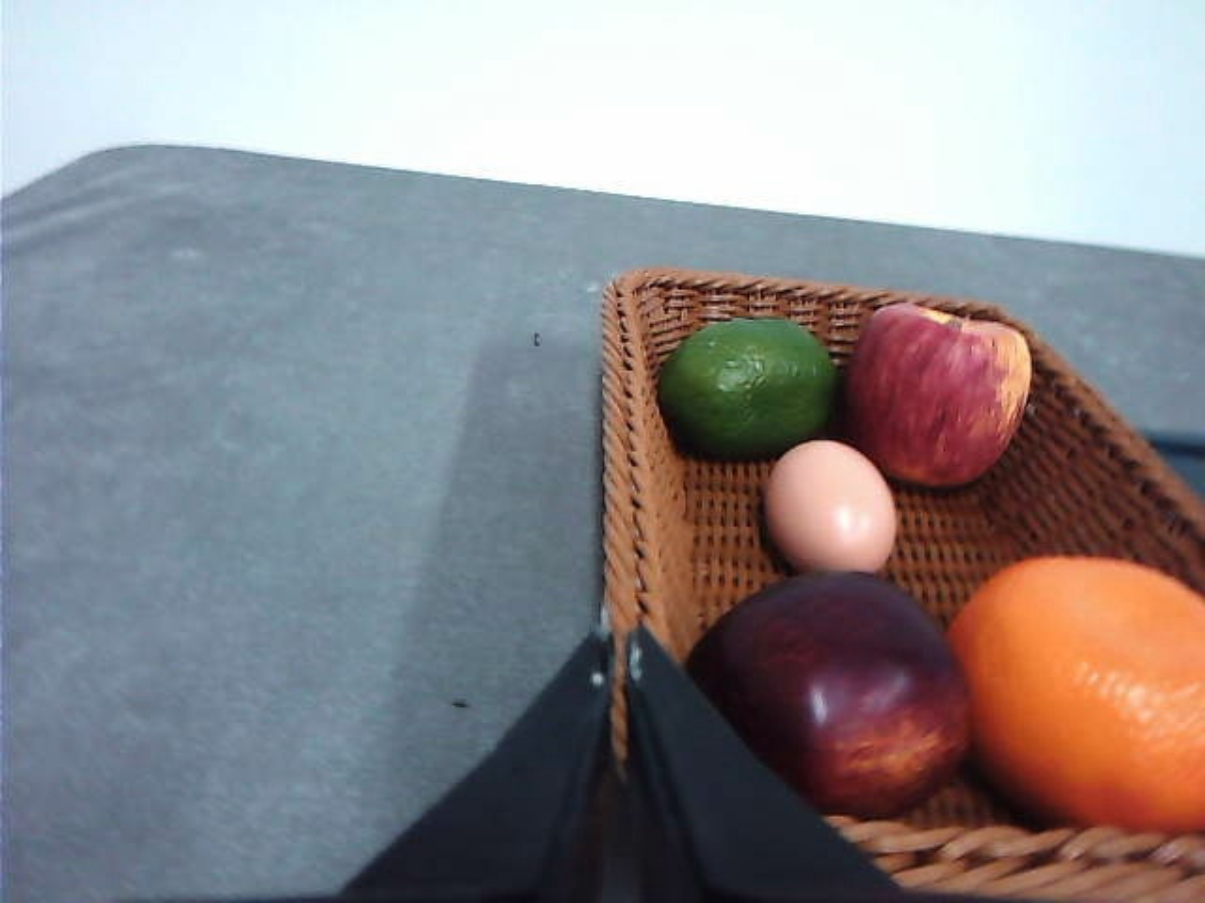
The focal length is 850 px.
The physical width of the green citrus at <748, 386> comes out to 2.9 in.
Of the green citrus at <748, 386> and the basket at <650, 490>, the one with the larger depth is the green citrus.
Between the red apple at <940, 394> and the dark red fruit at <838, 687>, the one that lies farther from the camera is the red apple.
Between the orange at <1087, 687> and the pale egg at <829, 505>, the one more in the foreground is the orange.
